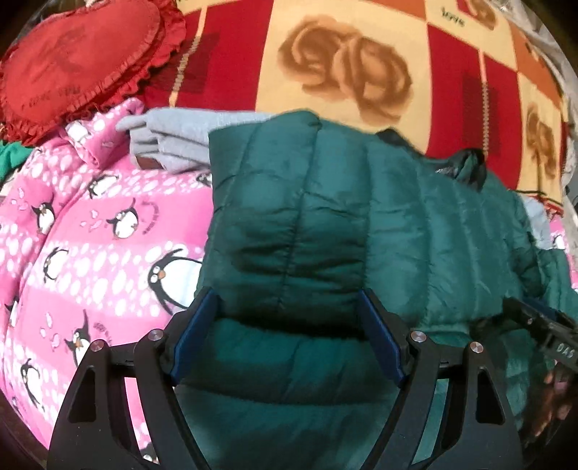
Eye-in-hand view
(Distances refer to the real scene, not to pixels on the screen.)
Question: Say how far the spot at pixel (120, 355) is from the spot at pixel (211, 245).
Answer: 8.6 cm

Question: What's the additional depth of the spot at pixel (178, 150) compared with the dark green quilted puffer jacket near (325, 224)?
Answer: 9.3 cm

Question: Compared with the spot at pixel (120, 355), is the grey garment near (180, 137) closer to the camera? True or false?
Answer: false

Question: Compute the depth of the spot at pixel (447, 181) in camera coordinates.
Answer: 17.9 cm

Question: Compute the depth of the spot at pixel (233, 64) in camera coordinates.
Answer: 25.5 cm

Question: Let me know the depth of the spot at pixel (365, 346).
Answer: 11.2 cm

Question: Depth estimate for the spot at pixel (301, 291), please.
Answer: 12.0 cm

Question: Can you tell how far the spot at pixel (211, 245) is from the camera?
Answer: 13.3 cm

